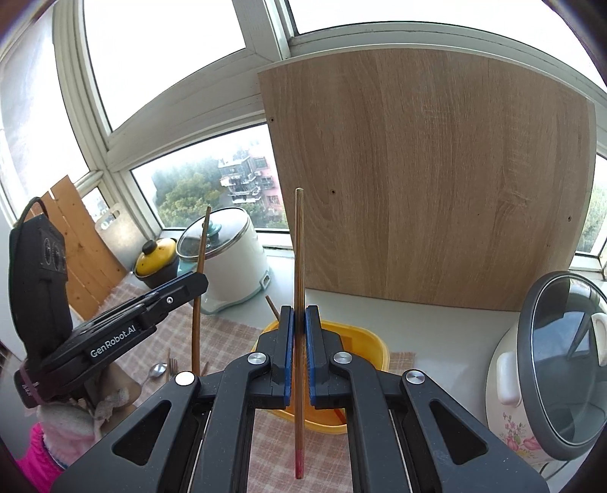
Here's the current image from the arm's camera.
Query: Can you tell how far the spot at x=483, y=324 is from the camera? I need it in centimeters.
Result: 30.8 cm
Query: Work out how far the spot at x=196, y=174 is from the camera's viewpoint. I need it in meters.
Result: 0.576 m
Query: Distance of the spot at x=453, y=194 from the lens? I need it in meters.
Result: 0.261 m
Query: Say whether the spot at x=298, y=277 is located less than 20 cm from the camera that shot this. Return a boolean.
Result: true
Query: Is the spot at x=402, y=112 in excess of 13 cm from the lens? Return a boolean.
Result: true
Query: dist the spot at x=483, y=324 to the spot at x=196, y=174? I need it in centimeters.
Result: 75.4 cm
